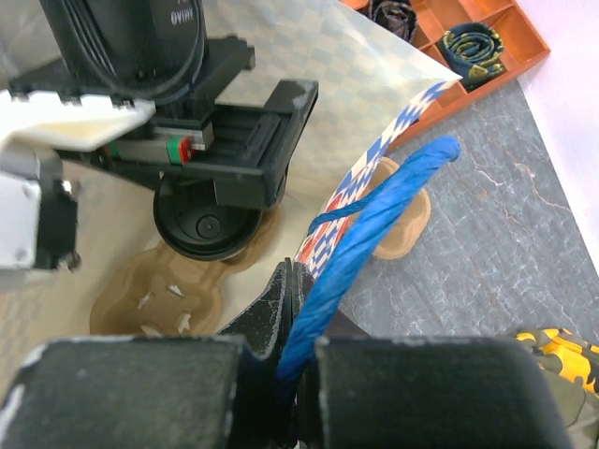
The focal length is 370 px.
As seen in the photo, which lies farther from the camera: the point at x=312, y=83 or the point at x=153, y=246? the point at x=153, y=246
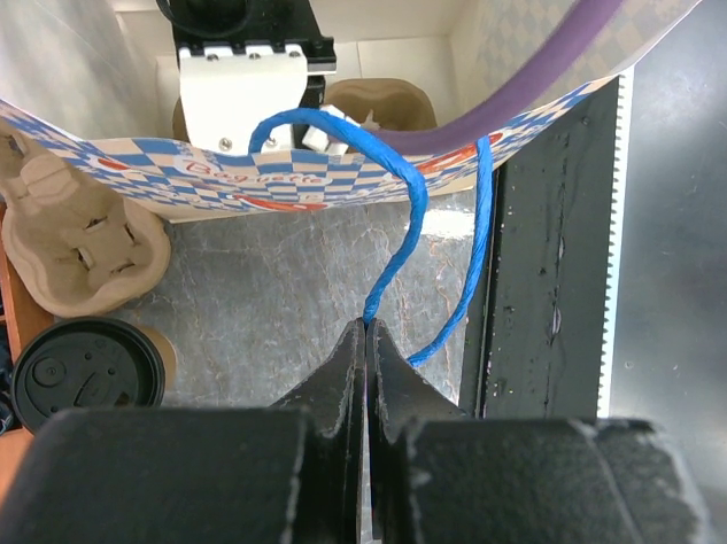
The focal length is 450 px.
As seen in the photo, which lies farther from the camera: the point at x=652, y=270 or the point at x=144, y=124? the point at x=652, y=270
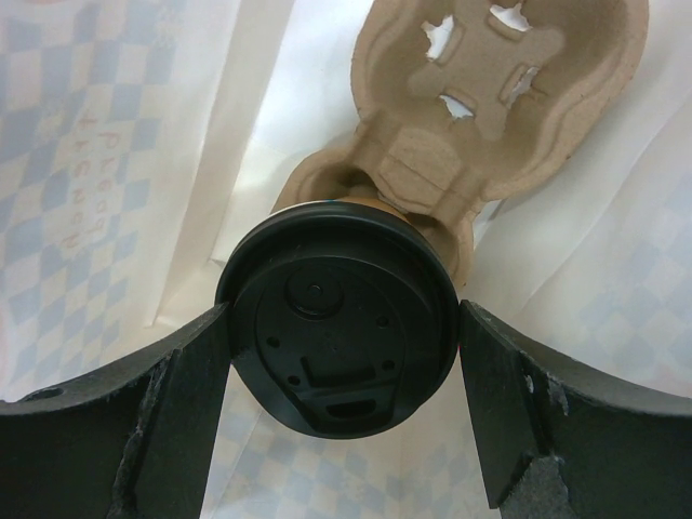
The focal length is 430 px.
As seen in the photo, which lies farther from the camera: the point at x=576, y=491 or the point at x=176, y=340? the point at x=176, y=340
